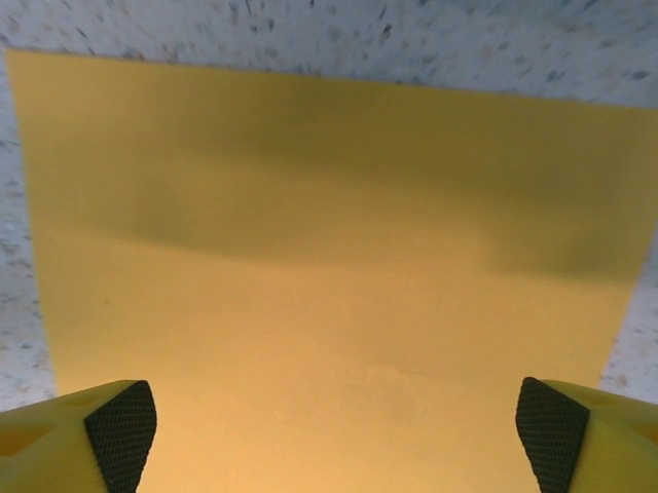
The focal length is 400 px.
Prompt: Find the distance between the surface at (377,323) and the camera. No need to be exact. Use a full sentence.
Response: The depth of the surface at (377,323) is 5 inches.

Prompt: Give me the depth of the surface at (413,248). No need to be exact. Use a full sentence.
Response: The surface at (413,248) has a depth from the camera of 5 inches.

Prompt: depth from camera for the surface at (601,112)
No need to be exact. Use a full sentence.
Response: From the viewpoint of this photo, the surface at (601,112) is 4 inches away.

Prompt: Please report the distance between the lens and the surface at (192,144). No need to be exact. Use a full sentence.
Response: Seen from the camera, the surface at (192,144) lies at a depth of 5 inches.

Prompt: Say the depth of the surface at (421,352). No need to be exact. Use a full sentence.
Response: The depth of the surface at (421,352) is 5 inches.

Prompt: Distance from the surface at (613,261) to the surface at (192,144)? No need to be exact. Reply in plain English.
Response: Straight-line distance, the surface at (192,144) to the surface at (613,261): 5 inches.

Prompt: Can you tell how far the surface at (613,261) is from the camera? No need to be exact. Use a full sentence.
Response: The estimated depth of the surface at (613,261) from the camera is 5 inches.

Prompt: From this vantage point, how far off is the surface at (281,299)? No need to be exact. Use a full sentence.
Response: From where the picture was taken, the surface at (281,299) is about 5 inches away.

